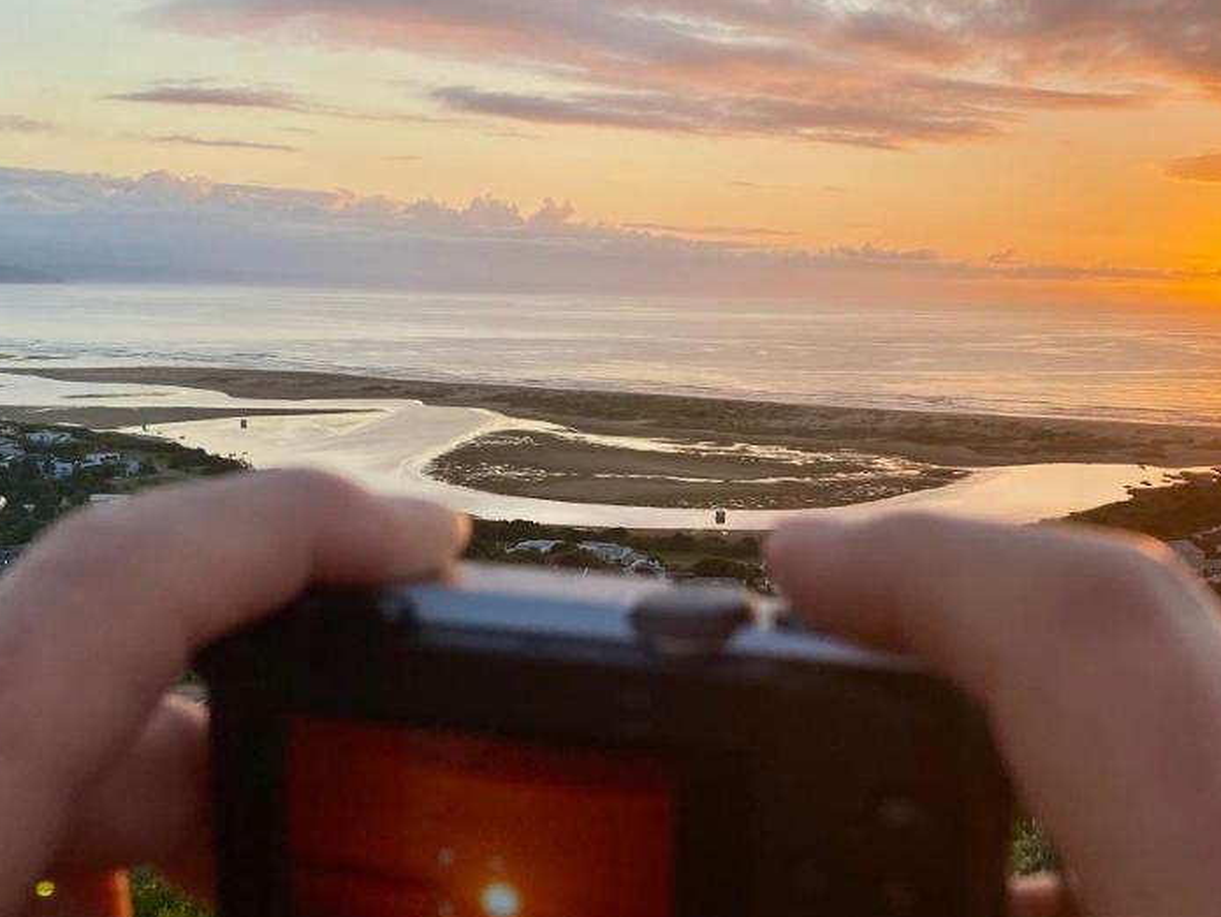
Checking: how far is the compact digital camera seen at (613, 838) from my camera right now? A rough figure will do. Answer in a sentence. Its depth is about 10 in.
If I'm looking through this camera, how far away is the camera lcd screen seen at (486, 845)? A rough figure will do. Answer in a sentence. I'd estimate 10 in.
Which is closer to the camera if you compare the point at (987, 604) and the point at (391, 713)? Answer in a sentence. I'd say the point at (987, 604).
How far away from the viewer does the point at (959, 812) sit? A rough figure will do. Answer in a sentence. Its depth is about 9 in.
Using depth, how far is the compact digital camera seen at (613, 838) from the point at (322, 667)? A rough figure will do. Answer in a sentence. They're about 2 in apart.
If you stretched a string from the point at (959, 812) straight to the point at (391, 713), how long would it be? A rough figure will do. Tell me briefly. Roughly 3 in.
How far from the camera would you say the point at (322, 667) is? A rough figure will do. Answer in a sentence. I'd estimate 10 in.
